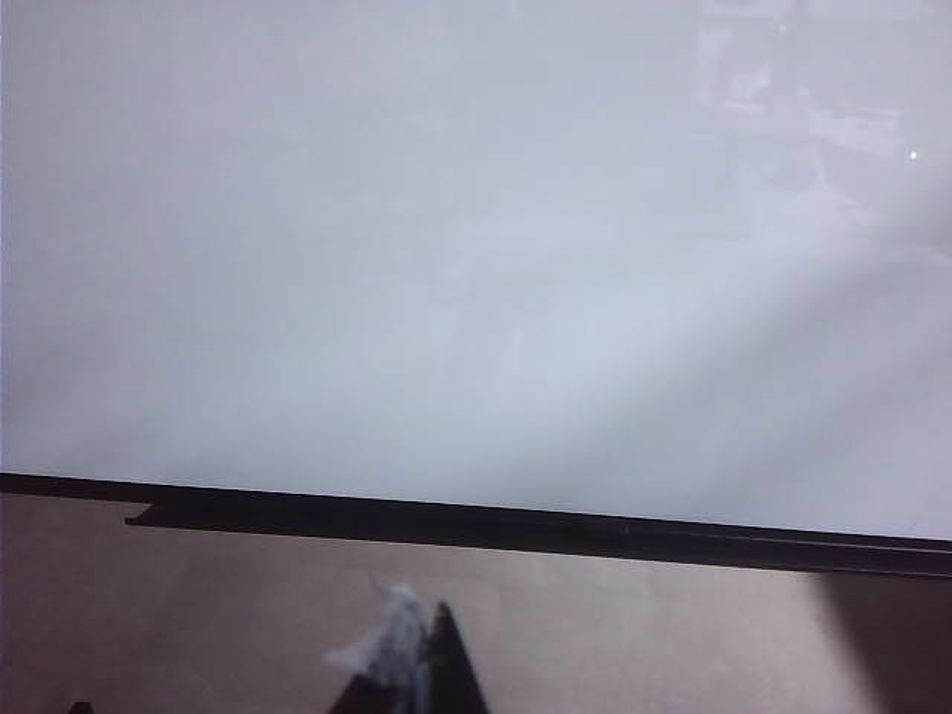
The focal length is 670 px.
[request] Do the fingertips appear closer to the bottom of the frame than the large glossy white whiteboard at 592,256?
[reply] yes
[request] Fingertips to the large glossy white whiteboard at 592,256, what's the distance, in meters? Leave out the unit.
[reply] 0.317
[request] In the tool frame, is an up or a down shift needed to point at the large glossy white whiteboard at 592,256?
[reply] down
